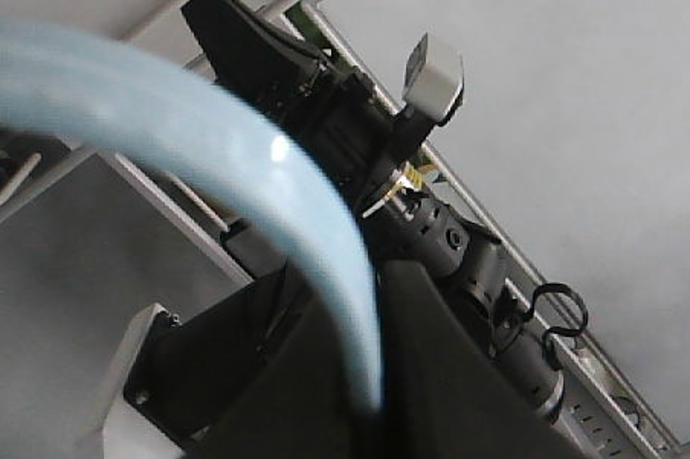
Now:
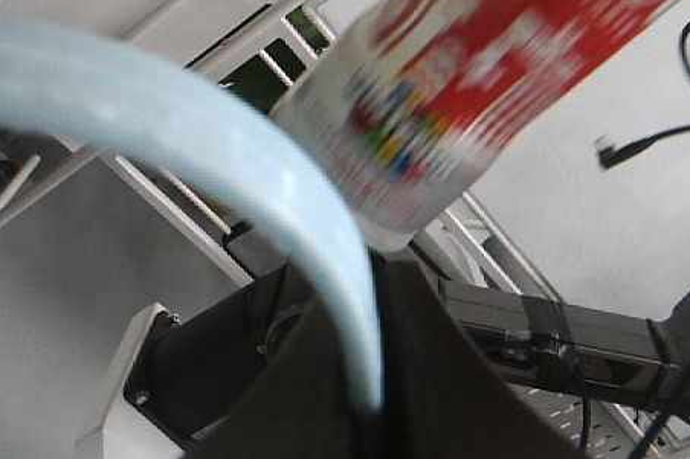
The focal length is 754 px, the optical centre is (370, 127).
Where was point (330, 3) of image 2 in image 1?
[329, 0]
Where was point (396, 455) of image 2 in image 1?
on the gripper
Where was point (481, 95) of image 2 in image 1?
moved
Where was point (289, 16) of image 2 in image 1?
[288, 12]
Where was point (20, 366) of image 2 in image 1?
[17, 365]
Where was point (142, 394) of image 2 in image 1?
moved
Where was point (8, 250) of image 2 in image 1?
[7, 249]
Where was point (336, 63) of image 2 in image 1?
moved
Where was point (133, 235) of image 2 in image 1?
[133, 236]
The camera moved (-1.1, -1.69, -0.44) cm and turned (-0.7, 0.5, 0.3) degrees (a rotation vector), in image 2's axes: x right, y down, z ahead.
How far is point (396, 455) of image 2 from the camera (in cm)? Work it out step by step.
Match in image 1: it moves with the camera, so can't triangulate
Depth by eye ≈ 8.0 cm
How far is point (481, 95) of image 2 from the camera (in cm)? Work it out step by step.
Match in image 1: it moved, so can't triangulate
Depth by eye ≈ 18.9 cm
